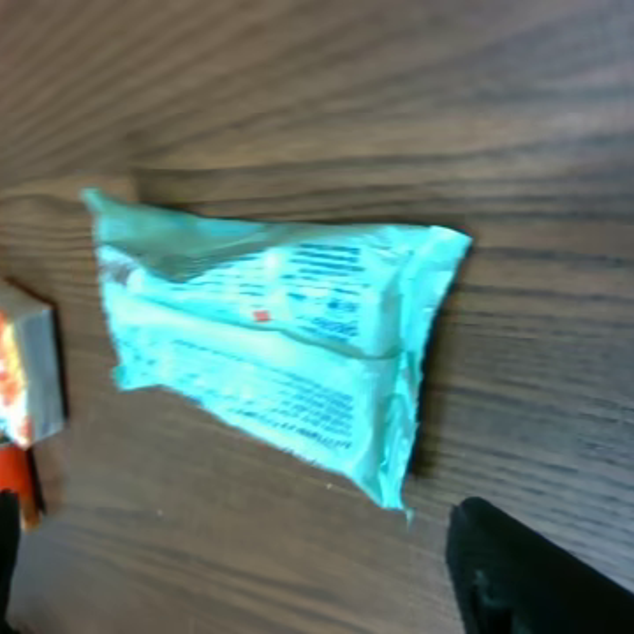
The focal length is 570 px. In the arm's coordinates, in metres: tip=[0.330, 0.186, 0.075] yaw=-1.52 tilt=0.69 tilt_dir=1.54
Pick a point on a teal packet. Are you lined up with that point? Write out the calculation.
Teal packet: at (268, 314)
Going straight down, the gripper lands at: (410, 376)
Offset right in the picture ≈ -0.039 m
Offset up in the picture ≈ 0.010 m
Picture right, in the arm's axes = (cos(yaw), sin(yaw)) = (cos(-1.52), sin(-1.52)) = (0.051, -0.999)
Picture up, in the arm's axes = (-sin(yaw), cos(yaw)) = (0.999, 0.051)
Move = offset right × picture right + offset up × picture up = -0.039 × (0.051, -0.999) + 0.010 × (0.999, 0.051) = (0.008, 0.039) m
Goal = tip + move = (0.330, 0.186) + (0.008, 0.039) = (0.338, 0.225) m
Distance to move = √(0.008² + 0.039²) = 0.040 m
Lined up (within 0.02 m)? 0.040 ≥ 0.02, so no
